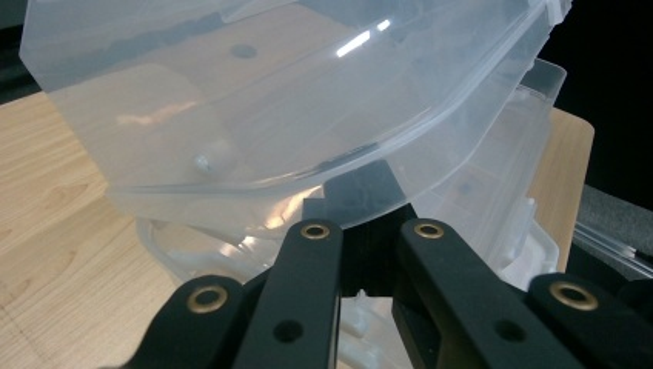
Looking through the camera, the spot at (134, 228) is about 295 mm away.
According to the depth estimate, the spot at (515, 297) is 56 mm from the camera.
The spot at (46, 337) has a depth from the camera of 230 mm.
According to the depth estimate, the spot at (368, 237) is 88 mm from the camera.
